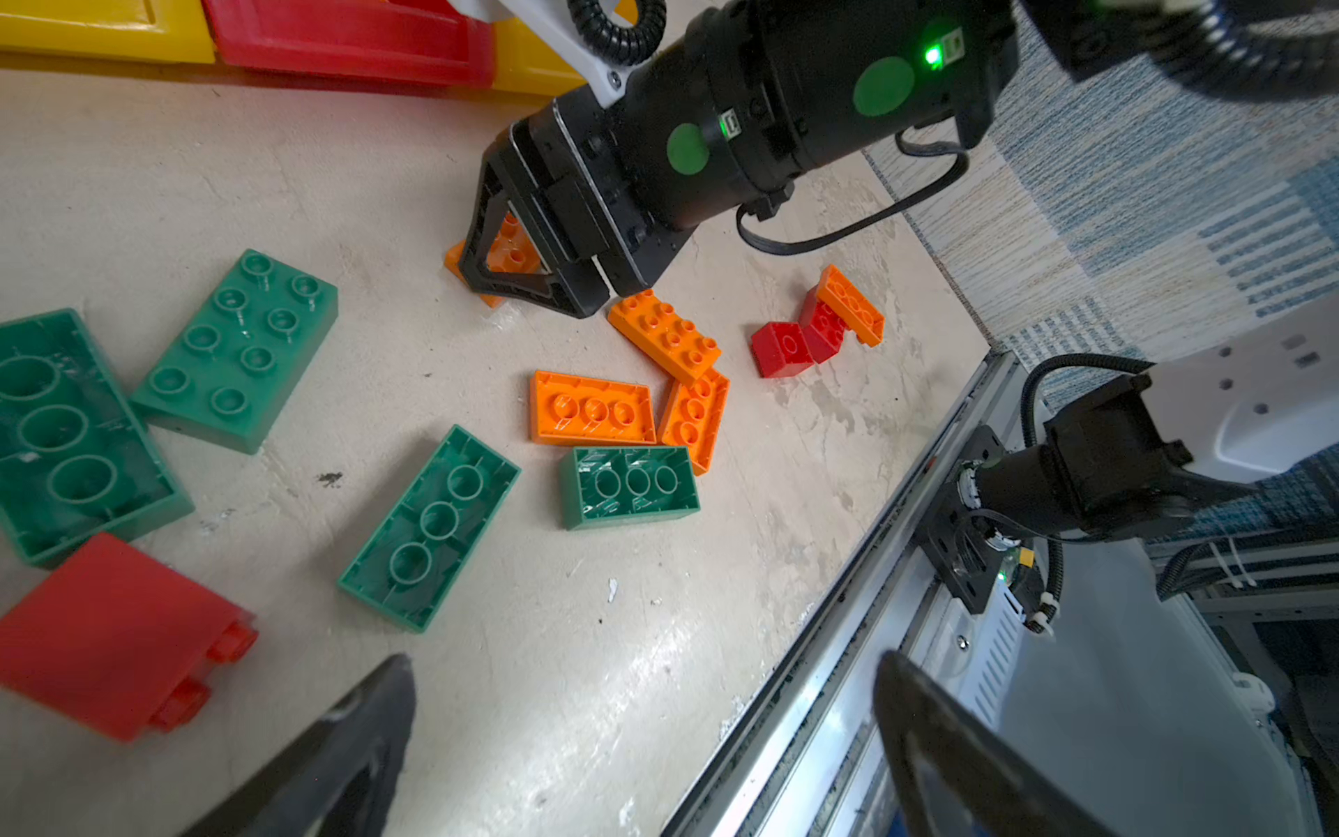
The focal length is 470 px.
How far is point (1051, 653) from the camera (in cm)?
38.2
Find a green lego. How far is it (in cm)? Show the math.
Location: (402, 573)
Edge pixels: (397, 504), (470, 553)
Size in pixels = √((470 − 397)² + (553 − 504)²) = 88 px
Real size ≈ 3.2 cm
Distance = focal length × real size ÷ size in pixels = 470 × 3.2 ÷ 88 = 17.1 cm
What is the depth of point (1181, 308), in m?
0.497
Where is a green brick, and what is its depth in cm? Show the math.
Location: (220, 381)
Edge pixels: (188, 435), (288, 266)
Size in pixels = √((288 − 188)² + (435 − 266)²) = 196 px
Real size ≈ 6.6 cm
Distance = focal length × real size ÷ size in pixels = 470 × 6.6 ÷ 196 = 15.8 cm
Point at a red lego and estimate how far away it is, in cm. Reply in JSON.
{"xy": [114, 640], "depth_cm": 11.5}
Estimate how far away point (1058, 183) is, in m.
0.527
